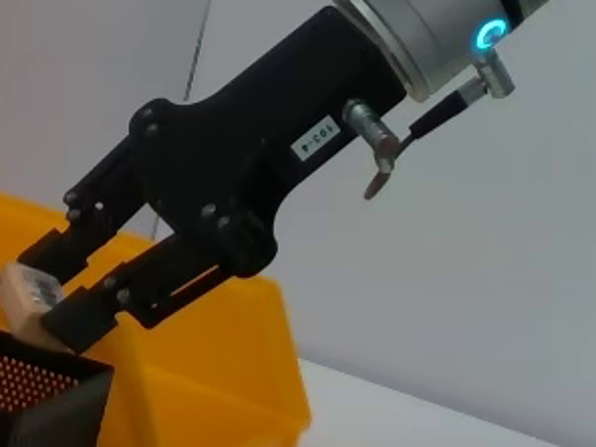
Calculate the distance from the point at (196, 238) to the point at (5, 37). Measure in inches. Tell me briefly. They're about 14.1 inches apart.
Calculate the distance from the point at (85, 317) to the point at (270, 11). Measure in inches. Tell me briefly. They're about 20.7 inches apart.
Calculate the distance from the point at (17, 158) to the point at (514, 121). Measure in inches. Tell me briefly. They're about 13.7 inches apart.
